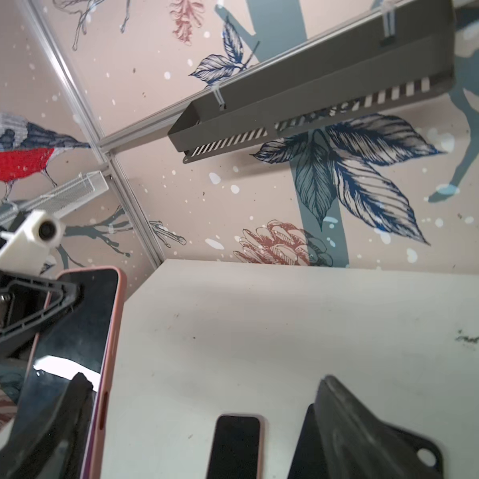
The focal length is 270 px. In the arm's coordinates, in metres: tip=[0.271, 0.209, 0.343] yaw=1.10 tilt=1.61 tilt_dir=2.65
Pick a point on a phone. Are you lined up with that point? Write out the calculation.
Phone: pixel (238, 436)
Where the gripper would land if lowered vertically: below the picture
Offset right in the picture ~ -0.064 m
Offset up in the picture ~ 0.177 m
Picture right, in the arm's axes = (cos(yaw), sin(yaw)) = (cos(1.10), sin(1.10)) = (0.454, 0.891)
Picture up, in the arm's axes = (-sin(yaw), cos(yaw)) = (-0.891, 0.454)
Move = offset right * picture right + offset up * picture up = -0.064 * (0.454, 0.891) + 0.177 * (-0.891, 0.454) = (-0.187, 0.023) m
New position = tip + move = (0.271, 0.209) + (-0.187, 0.023) = (0.084, 0.232) m
Distance to move = sqrt((-0.187)**2 + 0.023**2) = 0.188 m
Lined up (within 0.02 m)? 0.188 >= 0.02, so no
